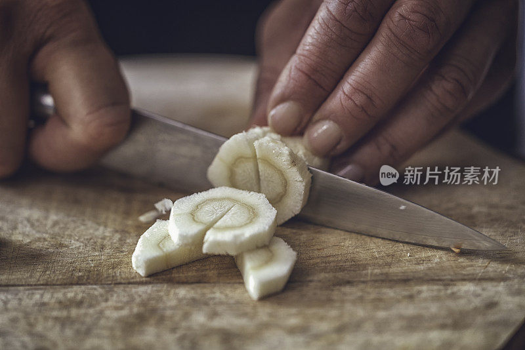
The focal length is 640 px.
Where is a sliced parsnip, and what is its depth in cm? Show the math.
Pixel: (224, 221)
Edges: (170, 221), (275, 221)
Span in pixels = 275 − 170 = 105 px
Real span ≈ 3.7 cm
Depth = focal length × real span ÷ span in pixels = 640 × 3.7 ÷ 105 = 22.6 cm
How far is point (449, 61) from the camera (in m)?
0.272
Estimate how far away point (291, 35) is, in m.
0.372
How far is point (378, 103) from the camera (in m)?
0.261
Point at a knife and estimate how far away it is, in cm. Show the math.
Pixel: (325, 200)
Edges: (33, 109), (502, 246)
Span in pixels = √((502 − 33)² + (246 − 109)²) = 489 px
Real span ≈ 19.9 cm
Depth = focal length × real span ÷ span in pixels = 640 × 19.9 ÷ 489 = 26.0 cm
